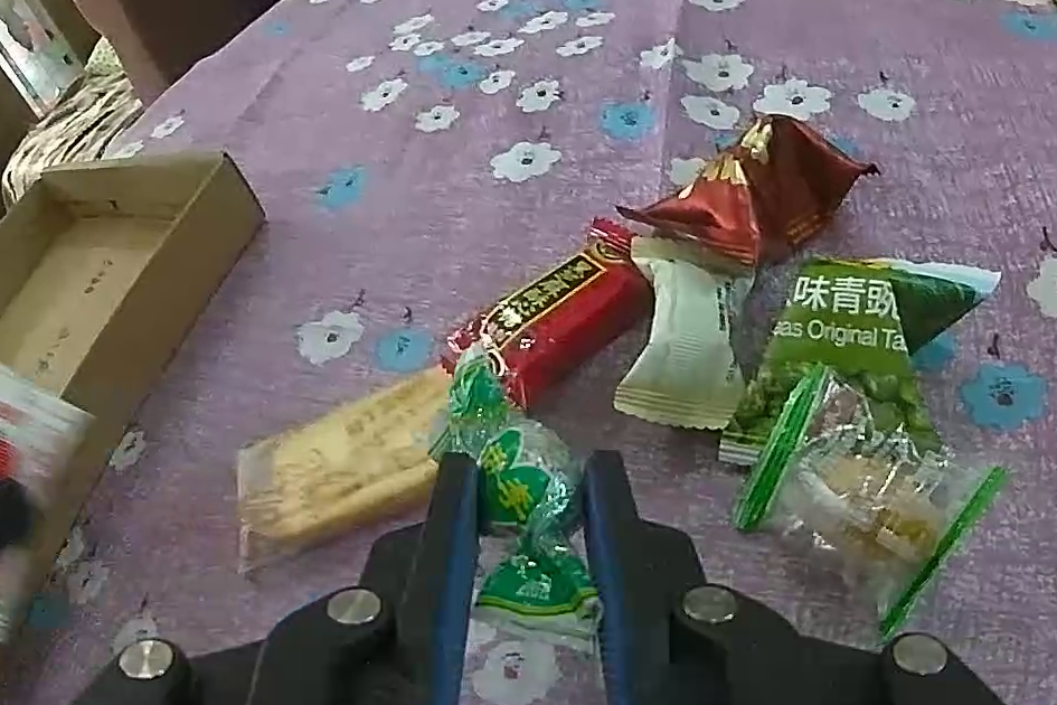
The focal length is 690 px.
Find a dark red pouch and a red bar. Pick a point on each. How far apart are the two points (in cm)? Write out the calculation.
Dark red pouch: at (760, 190), depth ≈ 16.8 cm
Red bar: at (558, 313), depth ≈ 17.4 cm
Gap across the image ≈ 6.0 cm
Depth gap = 17.4 - 16.8 = 0.6 cm
Distance = √(gap across the image² + depth gap²) = √(6.0² + 0.6²) = 6.0 cm
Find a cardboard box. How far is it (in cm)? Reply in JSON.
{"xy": [88, 297], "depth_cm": 29.5}
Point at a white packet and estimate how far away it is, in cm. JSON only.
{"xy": [681, 353], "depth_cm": 15.4}
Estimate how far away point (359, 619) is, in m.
0.075
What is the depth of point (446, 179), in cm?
26.2
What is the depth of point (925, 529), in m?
0.107
